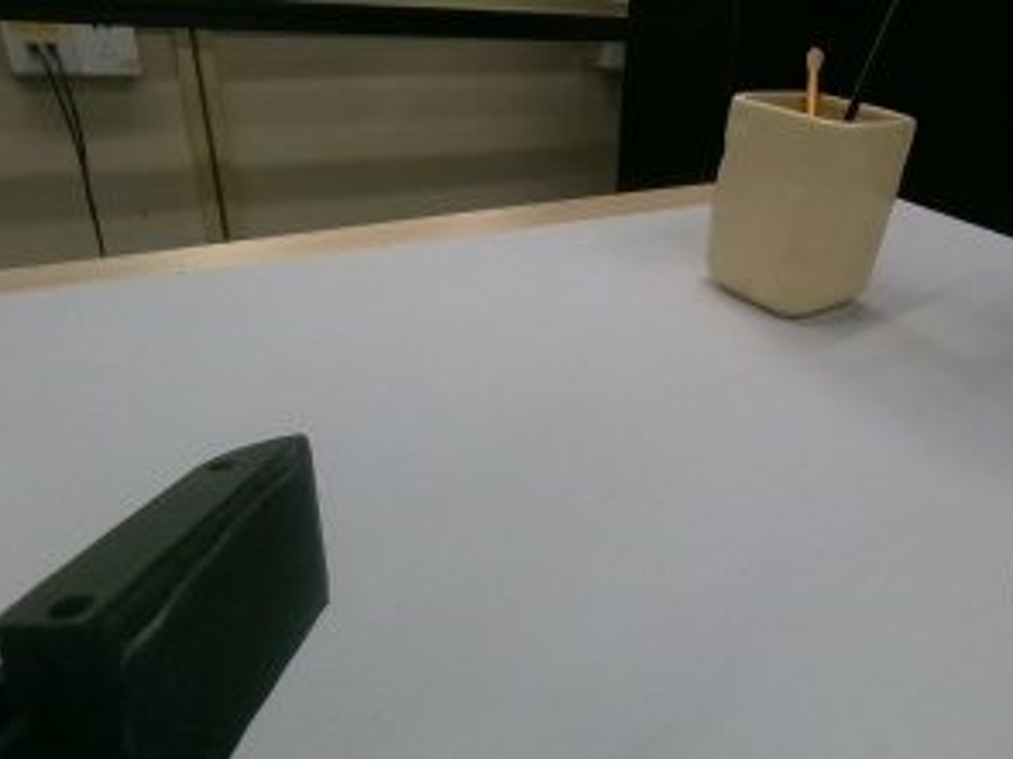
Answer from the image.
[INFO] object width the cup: 3.7 in.
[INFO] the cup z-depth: 15.0 in.
